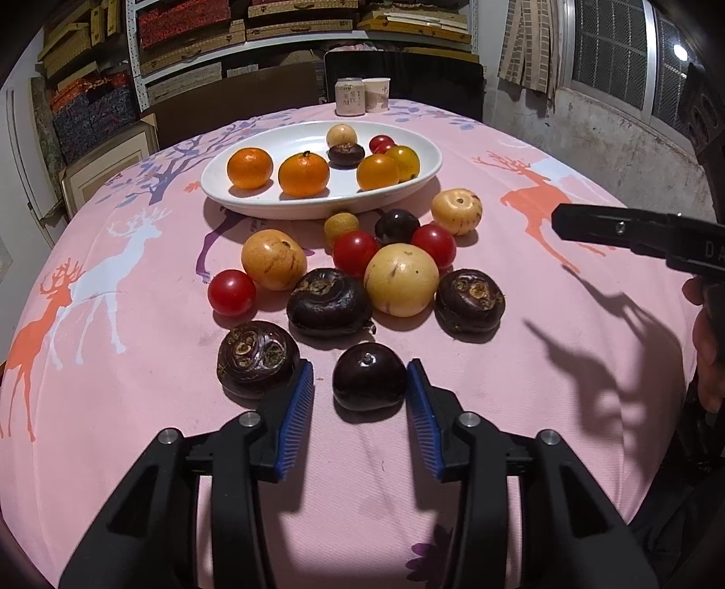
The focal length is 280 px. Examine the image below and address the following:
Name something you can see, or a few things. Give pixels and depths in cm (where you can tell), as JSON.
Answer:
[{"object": "small dark plum", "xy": [369, 383], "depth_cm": 10.7}, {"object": "water chestnut", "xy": [257, 358]}, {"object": "desk", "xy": [566, 431]}, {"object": "white oval plate", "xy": [317, 210], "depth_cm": 19.1}]

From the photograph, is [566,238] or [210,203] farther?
[210,203]

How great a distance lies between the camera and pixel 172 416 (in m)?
0.114

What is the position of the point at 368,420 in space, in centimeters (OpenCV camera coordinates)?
(0.5, 5.6, 11.9)

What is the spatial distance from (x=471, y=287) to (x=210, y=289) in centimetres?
15.0

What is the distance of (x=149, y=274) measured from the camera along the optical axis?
7.48 inches

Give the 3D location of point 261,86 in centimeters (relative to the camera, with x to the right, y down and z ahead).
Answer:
(-47.0, -102.7, 100.0)

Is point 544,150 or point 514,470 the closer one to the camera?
point 514,470

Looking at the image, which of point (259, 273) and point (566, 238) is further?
point (259, 273)

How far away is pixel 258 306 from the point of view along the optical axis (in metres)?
0.166

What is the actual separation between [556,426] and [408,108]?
0.698m

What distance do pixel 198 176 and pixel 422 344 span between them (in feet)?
1.249

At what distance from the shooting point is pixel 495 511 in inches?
1.65

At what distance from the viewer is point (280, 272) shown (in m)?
0.151

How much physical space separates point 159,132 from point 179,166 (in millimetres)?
1023

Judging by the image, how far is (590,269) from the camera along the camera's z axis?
0.181 m

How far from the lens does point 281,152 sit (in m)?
0.328

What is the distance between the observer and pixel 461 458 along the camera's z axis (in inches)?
2.49
